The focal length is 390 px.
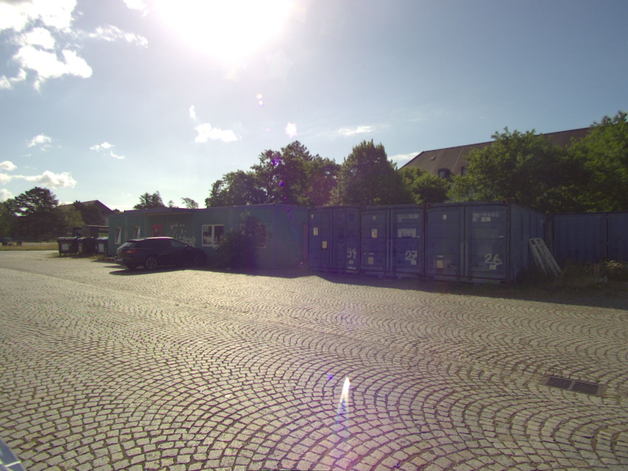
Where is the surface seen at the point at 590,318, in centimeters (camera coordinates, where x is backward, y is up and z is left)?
(-777, -154, -524)

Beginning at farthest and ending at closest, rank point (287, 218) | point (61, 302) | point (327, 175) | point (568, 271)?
point (327, 175), point (287, 218), point (568, 271), point (61, 302)

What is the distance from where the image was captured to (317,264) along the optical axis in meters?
16.2

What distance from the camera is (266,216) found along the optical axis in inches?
725

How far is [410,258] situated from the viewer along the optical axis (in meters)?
13.8

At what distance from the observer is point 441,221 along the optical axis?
13.1 m

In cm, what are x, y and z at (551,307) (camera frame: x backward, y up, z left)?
(-905, -157, -527)

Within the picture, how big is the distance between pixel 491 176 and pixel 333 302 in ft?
78.6

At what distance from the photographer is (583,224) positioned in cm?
1686

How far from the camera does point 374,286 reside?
12.6 metres

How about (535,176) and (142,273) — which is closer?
(142,273)

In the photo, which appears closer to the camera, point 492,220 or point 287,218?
point 492,220

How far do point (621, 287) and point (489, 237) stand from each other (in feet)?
17.1

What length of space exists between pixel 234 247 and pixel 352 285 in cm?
704

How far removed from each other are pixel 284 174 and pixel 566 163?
29.7 m

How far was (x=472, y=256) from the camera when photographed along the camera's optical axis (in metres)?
12.5

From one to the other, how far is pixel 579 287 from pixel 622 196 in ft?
66.1

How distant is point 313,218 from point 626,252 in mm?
12265

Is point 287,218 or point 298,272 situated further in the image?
point 287,218

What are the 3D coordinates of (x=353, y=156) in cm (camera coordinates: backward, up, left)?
(-4518, 876, -444)

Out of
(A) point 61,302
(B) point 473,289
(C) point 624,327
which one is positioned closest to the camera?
(C) point 624,327

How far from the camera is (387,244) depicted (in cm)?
1425

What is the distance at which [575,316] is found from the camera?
8018 millimetres
